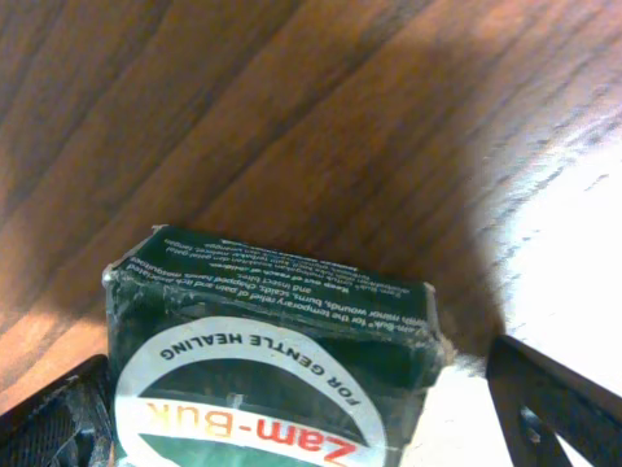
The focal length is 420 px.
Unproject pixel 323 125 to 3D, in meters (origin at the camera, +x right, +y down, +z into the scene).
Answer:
(0.002, -0.022, 0.085)

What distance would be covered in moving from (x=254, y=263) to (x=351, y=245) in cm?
2.3

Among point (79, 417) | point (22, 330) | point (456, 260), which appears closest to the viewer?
point (79, 417)

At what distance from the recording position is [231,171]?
9.1cm

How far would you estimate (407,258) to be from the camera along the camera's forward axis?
93mm

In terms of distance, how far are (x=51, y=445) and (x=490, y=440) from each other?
99mm

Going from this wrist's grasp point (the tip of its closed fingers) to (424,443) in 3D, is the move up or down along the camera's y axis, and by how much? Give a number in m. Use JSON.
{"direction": "down", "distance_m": 0.020}

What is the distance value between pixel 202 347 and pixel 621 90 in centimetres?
8.8

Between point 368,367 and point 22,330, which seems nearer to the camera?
point 368,367

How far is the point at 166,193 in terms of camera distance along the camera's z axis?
9.5 centimetres

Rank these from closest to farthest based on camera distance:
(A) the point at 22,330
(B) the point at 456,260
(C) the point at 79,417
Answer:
(C) the point at 79,417 → (B) the point at 456,260 → (A) the point at 22,330

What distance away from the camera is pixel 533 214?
3.39 inches

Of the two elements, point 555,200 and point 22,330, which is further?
point 22,330

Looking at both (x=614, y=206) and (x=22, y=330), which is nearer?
(x=614, y=206)

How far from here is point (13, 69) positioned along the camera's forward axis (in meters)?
0.090

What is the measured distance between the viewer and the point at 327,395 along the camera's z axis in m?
0.077

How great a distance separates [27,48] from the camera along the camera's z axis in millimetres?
88

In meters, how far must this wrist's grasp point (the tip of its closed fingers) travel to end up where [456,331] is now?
0.039

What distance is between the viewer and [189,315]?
73 millimetres

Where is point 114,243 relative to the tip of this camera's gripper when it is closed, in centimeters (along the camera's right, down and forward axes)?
(-4.5, -3.2, 0.7)

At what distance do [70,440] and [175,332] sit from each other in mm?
23

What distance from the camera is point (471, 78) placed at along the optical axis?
3.10 inches

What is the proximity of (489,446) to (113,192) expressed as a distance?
0.370 feet

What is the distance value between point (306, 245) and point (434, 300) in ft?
0.097

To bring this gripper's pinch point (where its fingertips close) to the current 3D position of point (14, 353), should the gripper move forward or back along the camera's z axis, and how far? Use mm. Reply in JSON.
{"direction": "forward", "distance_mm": 26}

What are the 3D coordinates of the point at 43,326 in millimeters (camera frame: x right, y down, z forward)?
(-76, 26, 116)

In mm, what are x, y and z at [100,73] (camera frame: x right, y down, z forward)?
(-45, -34, 88)
